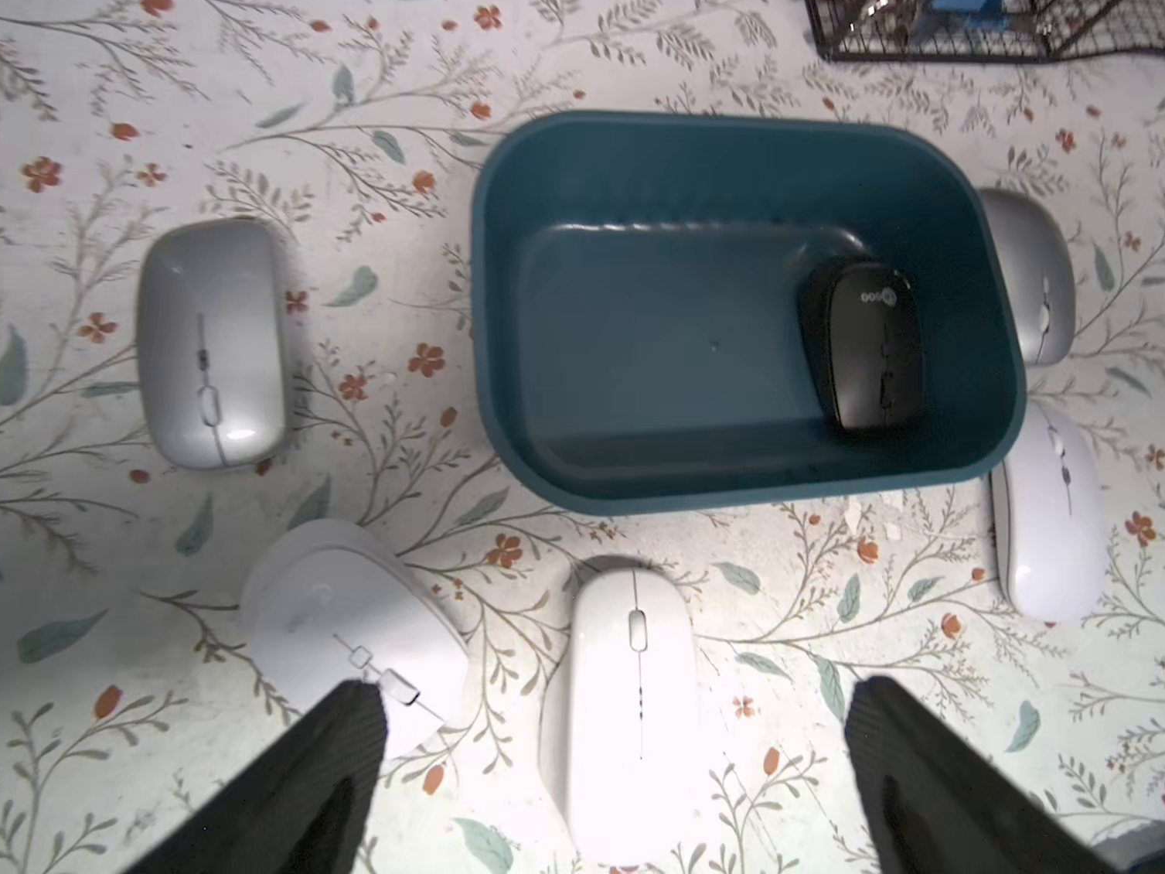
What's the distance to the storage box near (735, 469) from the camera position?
Close to 26.7 cm.

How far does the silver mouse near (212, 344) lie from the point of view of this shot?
Its depth is about 22.0 cm.

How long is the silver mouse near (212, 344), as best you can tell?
Somewhere around 10.6 cm.

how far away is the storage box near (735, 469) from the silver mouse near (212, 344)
It comes to 24.3 cm.

